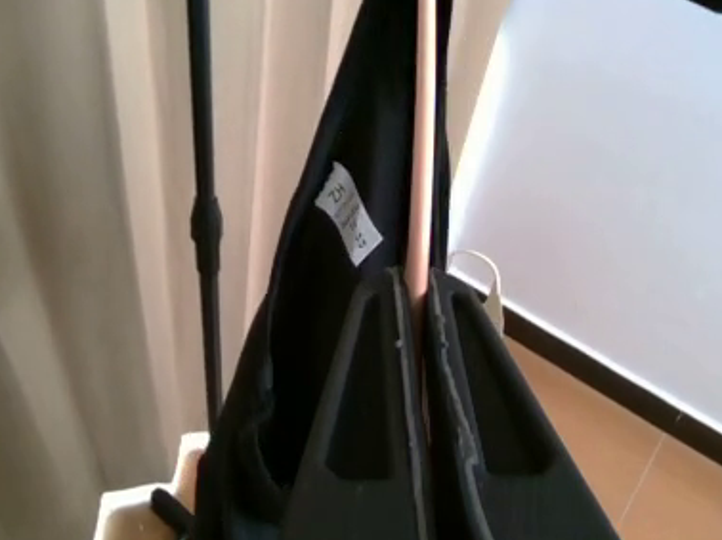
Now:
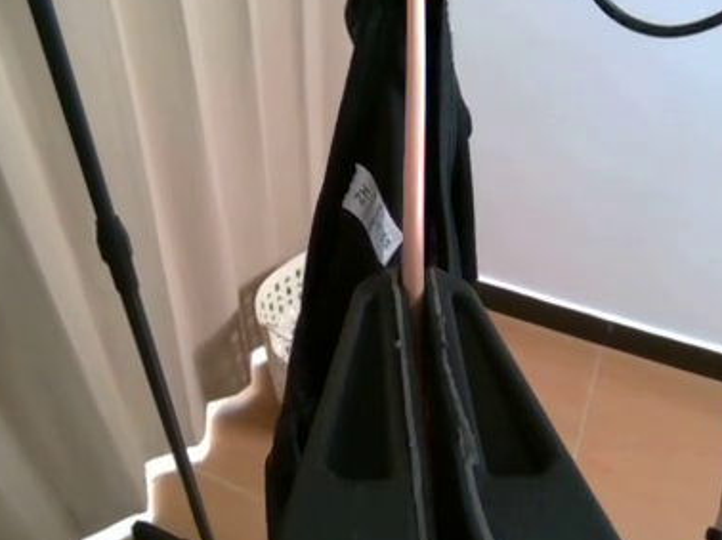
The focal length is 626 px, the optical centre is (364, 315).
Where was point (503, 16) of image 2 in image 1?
[650, 73]
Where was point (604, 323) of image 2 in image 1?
[674, 410]
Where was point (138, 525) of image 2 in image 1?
[158, 493]
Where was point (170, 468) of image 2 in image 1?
[203, 445]
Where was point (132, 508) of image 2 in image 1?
[159, 475]
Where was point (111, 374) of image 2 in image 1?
[171, 343]
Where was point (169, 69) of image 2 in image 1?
[301, 58]
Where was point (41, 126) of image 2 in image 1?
[165, 90]
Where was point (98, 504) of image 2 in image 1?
[128, 462]
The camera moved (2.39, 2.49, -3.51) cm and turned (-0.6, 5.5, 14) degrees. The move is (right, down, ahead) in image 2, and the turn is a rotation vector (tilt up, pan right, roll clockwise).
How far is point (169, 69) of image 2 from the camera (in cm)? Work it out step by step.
In image 1: (301, 58)
Lens distortion: small
Without the rotation = (301, 58) rotated by (0.6, -5.5, -14) degrees = (177, 76)
Parallax in x = 177 - 169 = 8 px, too small to triangulate
Estimated depth ≈ 94.7 cm
